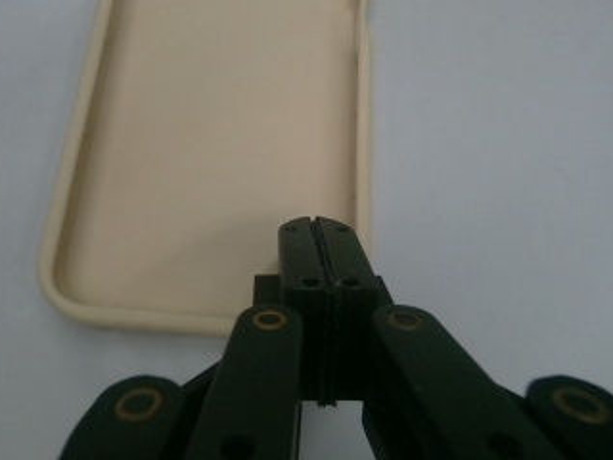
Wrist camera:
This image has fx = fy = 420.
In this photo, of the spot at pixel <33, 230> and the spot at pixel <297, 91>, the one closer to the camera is the spot at pixel <33, 230>.
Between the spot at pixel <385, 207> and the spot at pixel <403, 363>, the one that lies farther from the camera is the spot at pixel <385, 207>.
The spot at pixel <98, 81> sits 4.6 inches from the camera.
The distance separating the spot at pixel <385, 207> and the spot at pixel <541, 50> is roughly 3.5 inches.
